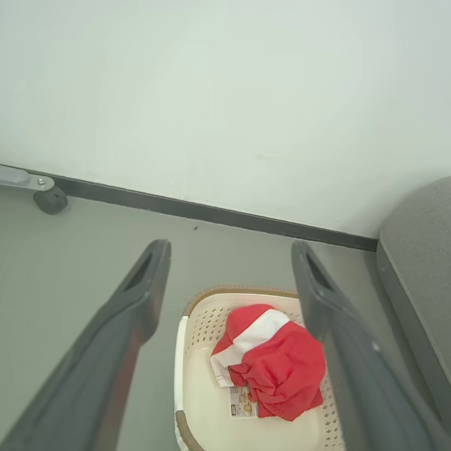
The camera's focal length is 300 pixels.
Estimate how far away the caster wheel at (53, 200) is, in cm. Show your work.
Physical size ~ 6.3 cm
Opposite edges: (37, 205), (66, 196)
Apparent size = sqrt((66 - 37)**2 + (205 - 196)**2) = 30 px
Distance from the camera = focal length * physical size / apparent size = 300 * 6.3 / 30 = 63.0 cm
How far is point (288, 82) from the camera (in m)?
0.54
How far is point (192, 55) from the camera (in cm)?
50.5
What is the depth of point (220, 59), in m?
0.51
